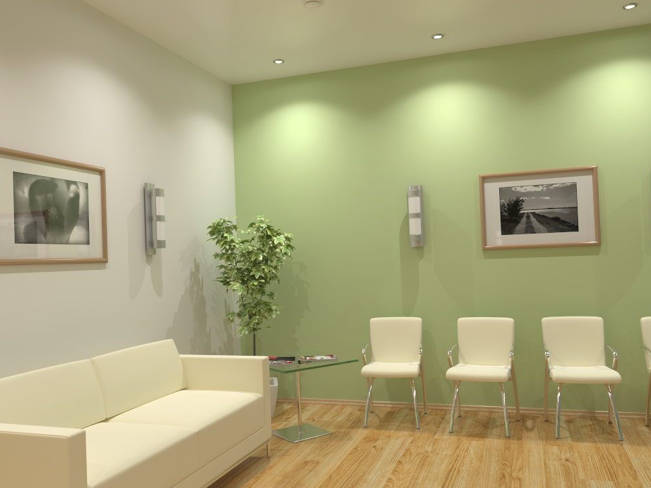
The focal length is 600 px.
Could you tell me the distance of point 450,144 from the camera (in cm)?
565

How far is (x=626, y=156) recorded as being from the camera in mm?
5169

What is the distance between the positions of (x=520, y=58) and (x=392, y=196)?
66.6 inches

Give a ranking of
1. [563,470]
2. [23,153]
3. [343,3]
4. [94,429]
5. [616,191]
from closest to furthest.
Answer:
[94,429] → [23,153] → [563,470] → [343,3] → [616,191]

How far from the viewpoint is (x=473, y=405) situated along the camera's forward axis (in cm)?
554

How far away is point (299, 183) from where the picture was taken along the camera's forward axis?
6.13 meters

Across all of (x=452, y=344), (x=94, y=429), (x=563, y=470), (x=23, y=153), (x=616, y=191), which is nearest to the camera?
(x=94, y=429)

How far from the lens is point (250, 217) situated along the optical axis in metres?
6.30

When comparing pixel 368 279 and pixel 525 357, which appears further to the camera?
pixel 368 279

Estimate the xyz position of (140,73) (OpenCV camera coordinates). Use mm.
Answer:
(-1506, -1390, 4863)

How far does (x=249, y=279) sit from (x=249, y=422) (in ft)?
5.64

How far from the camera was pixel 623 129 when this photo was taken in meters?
5.18

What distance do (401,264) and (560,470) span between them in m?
2.38

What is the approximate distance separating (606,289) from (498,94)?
198cm

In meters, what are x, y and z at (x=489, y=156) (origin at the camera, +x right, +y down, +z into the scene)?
(1.51, -0.81, 5.53)

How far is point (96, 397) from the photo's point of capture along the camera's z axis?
3618 millimetres

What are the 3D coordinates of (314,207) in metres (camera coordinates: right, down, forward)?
(-0.12, -0.37, 6.07)

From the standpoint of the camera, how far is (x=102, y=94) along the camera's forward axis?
14.4 feet

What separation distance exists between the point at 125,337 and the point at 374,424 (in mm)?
2225

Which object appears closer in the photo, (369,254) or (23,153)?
(23,153)

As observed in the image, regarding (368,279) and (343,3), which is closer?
(343,3)

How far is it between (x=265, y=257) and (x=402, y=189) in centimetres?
150

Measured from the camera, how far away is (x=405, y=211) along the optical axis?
5.78m
